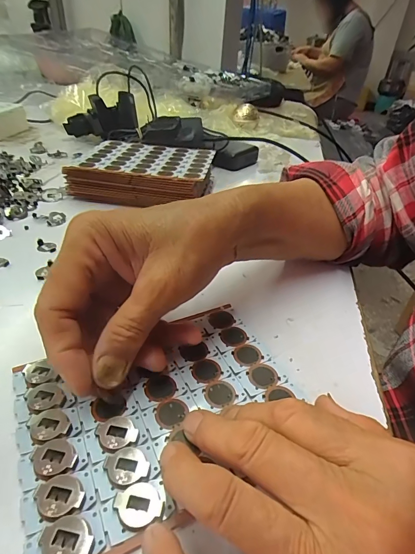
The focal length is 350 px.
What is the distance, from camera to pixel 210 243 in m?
0.194

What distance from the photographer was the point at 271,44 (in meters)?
1.661

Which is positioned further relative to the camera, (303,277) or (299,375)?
(303,277)

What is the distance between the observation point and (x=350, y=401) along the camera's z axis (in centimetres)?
20.7

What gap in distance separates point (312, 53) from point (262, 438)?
2.797 meters

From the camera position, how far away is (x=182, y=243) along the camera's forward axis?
7.26 inches

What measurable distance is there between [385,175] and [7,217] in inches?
14.38

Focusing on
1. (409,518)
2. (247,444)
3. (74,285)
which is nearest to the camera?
(409,518)

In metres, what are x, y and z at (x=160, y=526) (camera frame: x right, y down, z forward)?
(-0.019, 0.102, 0.142)

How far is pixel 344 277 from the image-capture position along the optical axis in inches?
12.33

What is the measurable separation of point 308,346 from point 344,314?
0.166ft

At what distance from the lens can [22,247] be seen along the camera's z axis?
0.321 m

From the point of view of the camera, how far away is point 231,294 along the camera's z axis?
0.278m

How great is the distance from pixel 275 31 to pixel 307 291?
198.4 centimetres

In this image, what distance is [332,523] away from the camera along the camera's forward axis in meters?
0.108

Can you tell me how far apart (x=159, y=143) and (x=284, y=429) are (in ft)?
1.363

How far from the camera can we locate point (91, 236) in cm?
17.9

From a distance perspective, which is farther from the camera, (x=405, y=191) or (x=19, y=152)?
(x=19, y=152)

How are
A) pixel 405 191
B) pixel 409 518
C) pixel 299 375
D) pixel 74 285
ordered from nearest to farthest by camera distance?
pixel 409 518 → pixel 74 285 → pixel 299 375 → pixel 405 191

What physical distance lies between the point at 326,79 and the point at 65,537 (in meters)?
2.617

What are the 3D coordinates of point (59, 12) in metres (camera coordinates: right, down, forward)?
(-0.533, -0.952, 1.249)

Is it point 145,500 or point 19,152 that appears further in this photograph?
point 19,152

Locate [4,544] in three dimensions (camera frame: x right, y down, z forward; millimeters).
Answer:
(-83, 109, 141)
